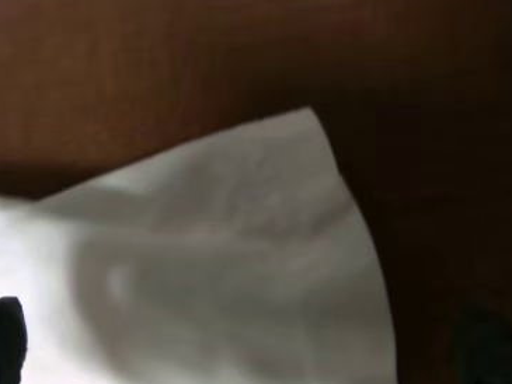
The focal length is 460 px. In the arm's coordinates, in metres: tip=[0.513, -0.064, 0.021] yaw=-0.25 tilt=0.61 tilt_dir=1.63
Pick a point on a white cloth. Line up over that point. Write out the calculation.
White cloth: at (190, 271)
Spot straight below the gripper: (257, 317)
Gap right in the picture ~ -0.019 m
Gap up in the picture ~ 0.013 m
Picture right, in the arm's axes = (cos(yaw), sin(yaw)) = (cos(-0.25), sin(-0.25)) = (0.969, -0.247)
Picture up, in the arm's axes = (-sin(yaw), cos(yaw)) = (0.247, 0.969)
Move = gap right * picture right + gap up * picture up = -0.019 * (0.969, -0.247) + 0.013 * (0.247, 0.969) = (-0.015, 0.017) m
New position = tip + move = (0.513, -0.064) + (-0.015, 0.017) = (0.498, -0.047) m
Distance to move = sqrt((-0.015)**2 + 0.017**2) = 0.023 m
Already lined up (within 0.02 m)? 0.023 >= 0.02, so no
